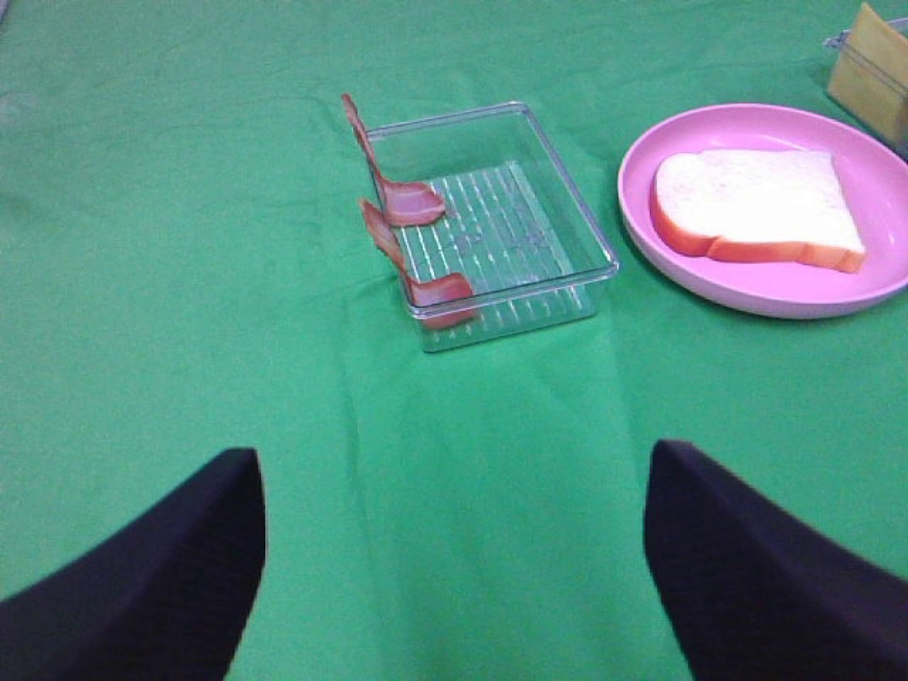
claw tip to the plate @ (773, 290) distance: 406 mm
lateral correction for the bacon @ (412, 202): Left
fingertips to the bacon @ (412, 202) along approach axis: 434 mm
